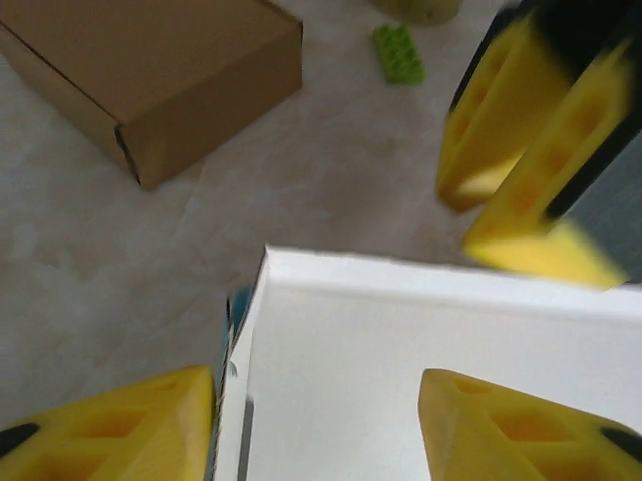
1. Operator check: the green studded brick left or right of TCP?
Relative to my fingers, the green studded brick is on my right.
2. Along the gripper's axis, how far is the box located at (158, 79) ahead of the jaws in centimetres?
Along where the gripper points, the separation between its tips and the box located at (158, 79) is 18.0 cm.
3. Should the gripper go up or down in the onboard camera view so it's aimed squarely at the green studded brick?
To point right at the green studded brick, the image-frame shift for the gripper is up.
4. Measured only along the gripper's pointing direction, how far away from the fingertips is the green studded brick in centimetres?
Looking down the gripper's axis, the fingertips are behind the green studded brick by 28.4 cm.
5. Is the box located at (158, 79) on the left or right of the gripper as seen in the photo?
To grasp the box located at (158, 79), the jaws have to slide left.
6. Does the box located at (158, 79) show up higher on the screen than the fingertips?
Yes.
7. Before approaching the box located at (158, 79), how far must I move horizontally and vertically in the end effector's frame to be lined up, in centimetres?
The alignment correction needed for the box located at (158, 79) in the gripper's own frame is 9.4 cm left and 5.8 cm up.
